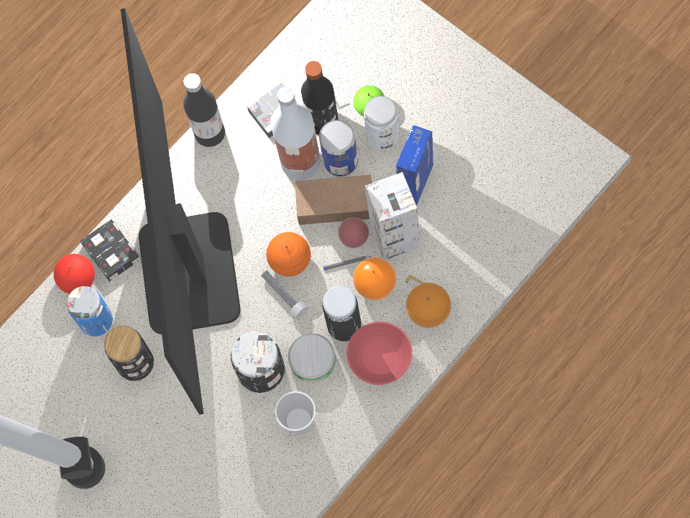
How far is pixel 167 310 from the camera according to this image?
8.640 ft

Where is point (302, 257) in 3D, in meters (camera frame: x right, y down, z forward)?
(-0.078, -0.002, 3.046)

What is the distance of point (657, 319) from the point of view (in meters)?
3.779

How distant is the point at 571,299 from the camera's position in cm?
380.7

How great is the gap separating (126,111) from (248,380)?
126.7 centimetres

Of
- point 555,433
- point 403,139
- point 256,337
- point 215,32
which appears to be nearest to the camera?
point 256,337

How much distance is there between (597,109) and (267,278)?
1.210 meters

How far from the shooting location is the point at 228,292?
3.089 meters

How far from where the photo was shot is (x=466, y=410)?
12.260ft

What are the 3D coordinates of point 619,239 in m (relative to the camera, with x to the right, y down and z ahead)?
(0.633, -0.045, 3.847)

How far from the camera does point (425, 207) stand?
3131 mm

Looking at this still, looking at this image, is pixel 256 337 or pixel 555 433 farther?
pixel 555 433

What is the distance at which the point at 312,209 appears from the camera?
3095 millimetres

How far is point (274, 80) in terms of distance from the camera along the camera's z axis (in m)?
3.236

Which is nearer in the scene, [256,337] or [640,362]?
[256,337]

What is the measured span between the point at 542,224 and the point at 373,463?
852mm

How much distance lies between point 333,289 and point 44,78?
4.693ft

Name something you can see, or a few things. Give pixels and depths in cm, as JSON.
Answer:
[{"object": "jar", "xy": [382, 122], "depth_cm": 306.1}, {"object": "can", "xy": [338, 147], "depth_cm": 304.9}]
